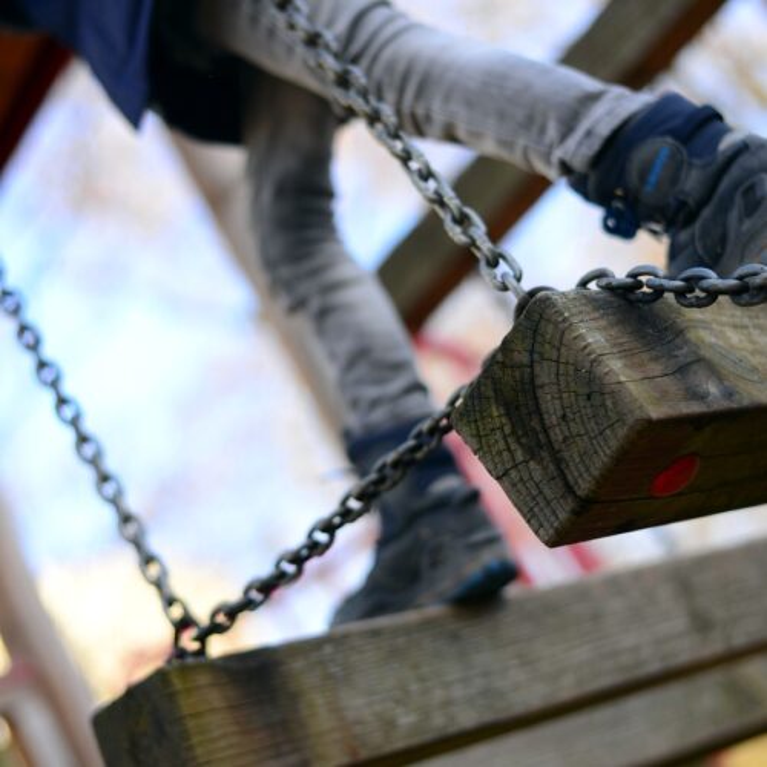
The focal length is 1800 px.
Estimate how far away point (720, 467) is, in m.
1.161
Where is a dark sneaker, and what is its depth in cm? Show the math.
Location: (427, 537)
Endpoints: (402, 424), (439, 603)
Size in pixels = √((439 − 402)² + (603 − 424)²) = 183 px
Actual size ≈ 17.0 cm
Depth = focal length × actual size ÷ size in pixels = 1800 × 17.0 ÷ 183 = 167.2 cm
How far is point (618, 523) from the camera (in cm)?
116.4
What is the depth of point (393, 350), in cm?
181.7
